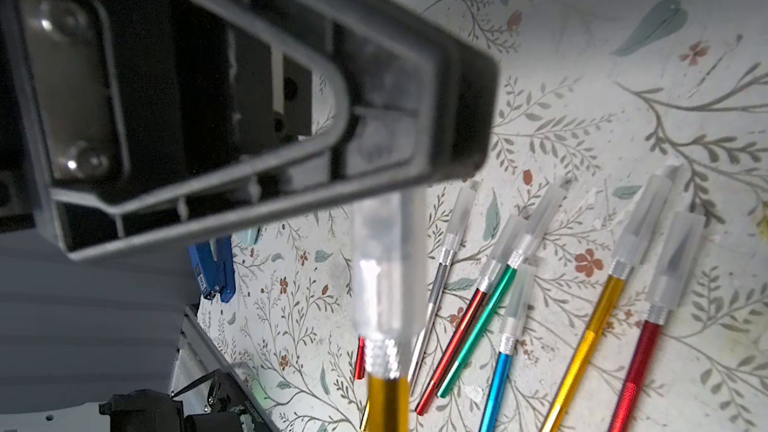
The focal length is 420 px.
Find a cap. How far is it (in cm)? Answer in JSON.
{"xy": [677, 258], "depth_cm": 18.1}
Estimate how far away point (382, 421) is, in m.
0.080
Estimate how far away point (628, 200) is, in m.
0.208
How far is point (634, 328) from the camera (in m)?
0.200
